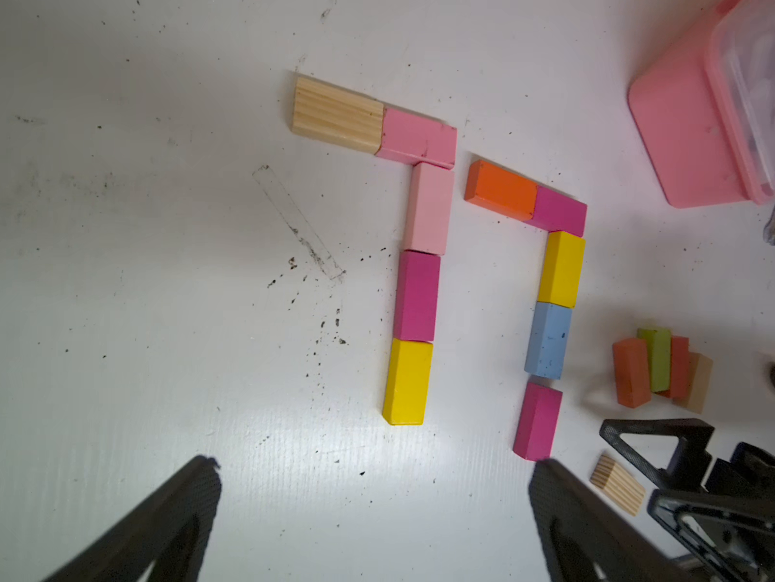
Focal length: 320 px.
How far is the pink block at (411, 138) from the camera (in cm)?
24.7
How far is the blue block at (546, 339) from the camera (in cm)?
28.4
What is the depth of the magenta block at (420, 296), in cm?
24.2
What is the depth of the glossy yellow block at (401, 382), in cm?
24.8
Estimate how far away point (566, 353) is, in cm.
30.9
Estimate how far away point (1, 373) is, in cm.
17.3
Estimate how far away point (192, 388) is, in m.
0.203
